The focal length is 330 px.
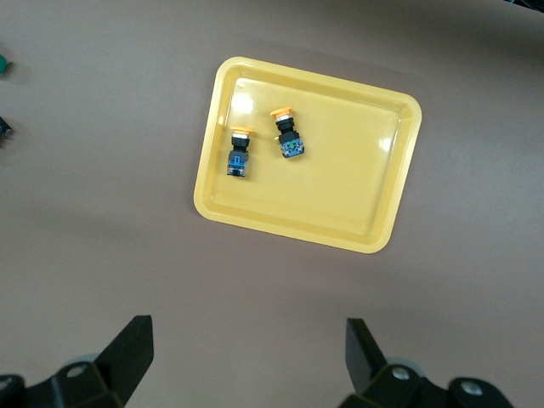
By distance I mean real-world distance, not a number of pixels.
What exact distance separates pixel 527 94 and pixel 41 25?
80.9 centimetres

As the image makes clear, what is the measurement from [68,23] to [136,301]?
0.486 metres

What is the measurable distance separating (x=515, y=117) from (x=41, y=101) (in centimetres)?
79.9

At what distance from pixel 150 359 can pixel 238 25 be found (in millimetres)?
530

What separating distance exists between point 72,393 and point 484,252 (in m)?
0.643

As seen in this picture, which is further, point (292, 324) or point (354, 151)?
point (292, 324)

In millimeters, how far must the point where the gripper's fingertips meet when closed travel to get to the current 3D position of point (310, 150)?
428

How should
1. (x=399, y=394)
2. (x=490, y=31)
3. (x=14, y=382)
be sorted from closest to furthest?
(x=399, y=394) < (x=14, y=382) < (x=490, y=31)

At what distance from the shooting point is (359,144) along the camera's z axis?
554mm

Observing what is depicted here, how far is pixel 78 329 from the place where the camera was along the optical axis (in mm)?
606

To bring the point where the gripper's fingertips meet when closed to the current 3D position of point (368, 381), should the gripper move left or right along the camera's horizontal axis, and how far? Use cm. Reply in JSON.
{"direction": "right", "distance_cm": 4.4}

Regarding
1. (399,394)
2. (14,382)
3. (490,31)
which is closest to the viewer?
(399,394)

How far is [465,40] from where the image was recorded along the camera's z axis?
1.734 feet

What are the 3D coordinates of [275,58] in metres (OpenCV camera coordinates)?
(0.003, -0.242, 0.538)

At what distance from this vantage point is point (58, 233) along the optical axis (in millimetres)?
583

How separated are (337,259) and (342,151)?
188 millimetres

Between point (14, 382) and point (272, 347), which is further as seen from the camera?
point (272, 347)

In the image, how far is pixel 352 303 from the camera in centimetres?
58.9

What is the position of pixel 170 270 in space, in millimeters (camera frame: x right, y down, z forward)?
(-186, 117, 588)

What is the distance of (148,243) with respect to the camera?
583mm

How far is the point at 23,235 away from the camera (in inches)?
23.01

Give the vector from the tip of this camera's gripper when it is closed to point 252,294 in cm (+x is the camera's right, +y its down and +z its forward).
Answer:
(-2.7, 10.0, 42.7)

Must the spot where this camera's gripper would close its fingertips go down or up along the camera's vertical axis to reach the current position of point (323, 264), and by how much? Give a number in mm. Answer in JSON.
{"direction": "down", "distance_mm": 45}

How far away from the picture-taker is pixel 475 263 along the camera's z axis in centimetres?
57.6

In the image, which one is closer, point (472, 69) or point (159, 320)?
point (472, 69)

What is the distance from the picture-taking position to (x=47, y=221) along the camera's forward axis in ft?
1.905

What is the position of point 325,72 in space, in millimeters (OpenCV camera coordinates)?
(85, -218, 540)
